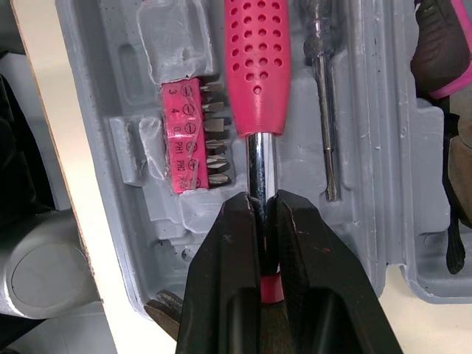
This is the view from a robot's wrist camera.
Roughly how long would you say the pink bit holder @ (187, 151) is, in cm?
4.6 centimetres

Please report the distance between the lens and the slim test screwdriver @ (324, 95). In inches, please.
4.6 inches

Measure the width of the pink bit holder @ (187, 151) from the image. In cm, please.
1.7 centimetres

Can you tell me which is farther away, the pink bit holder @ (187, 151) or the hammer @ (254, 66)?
The pink bit holder

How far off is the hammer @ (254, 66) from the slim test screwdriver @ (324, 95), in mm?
40 millimetres

